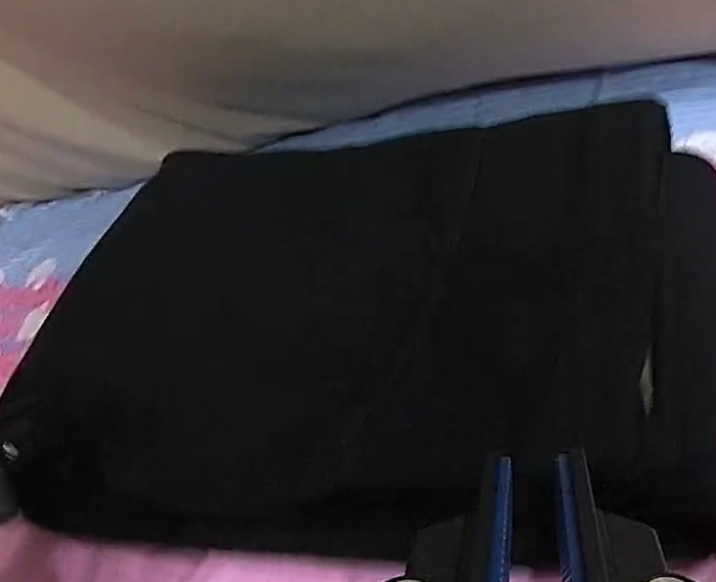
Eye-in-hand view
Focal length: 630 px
> Does point column 686, row 123 appear deeper in the image than point column 71, row 133? Write 1 for yes and 0 for no.
0
> What's the depth to point column 608, row 2?
10.0 inches
> what depth is point column 236, row 93 at
14.7 inches
> Point column 356, row 443 — depth?
6.6 inches
> how far between point column 236, row 93 and point column 356, row 443
10.7 inches
